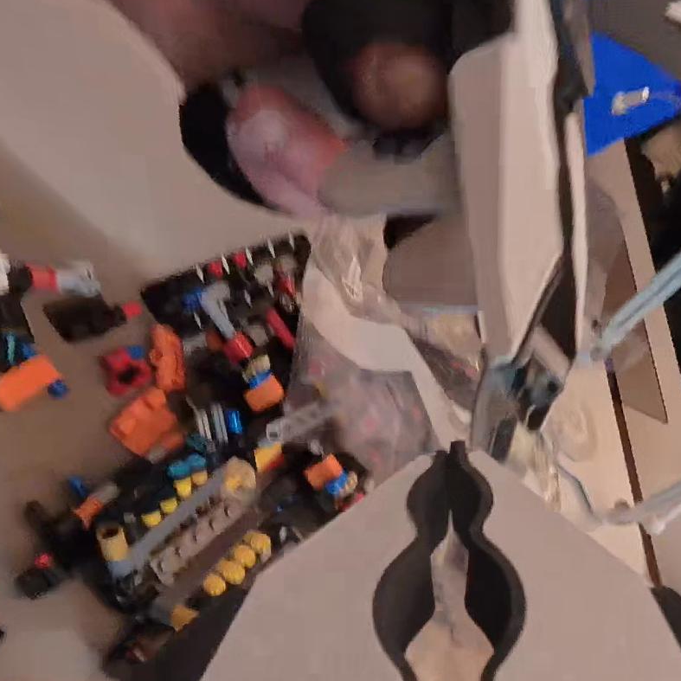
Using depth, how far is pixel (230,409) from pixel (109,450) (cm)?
~4.5 cm

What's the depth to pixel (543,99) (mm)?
It's about 167 mm away.

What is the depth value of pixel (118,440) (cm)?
Roughly 27.0 cm from the viewpoint.

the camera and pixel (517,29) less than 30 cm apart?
yes

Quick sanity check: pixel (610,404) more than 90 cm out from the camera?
no

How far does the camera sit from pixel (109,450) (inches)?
Close to 10.5 in.

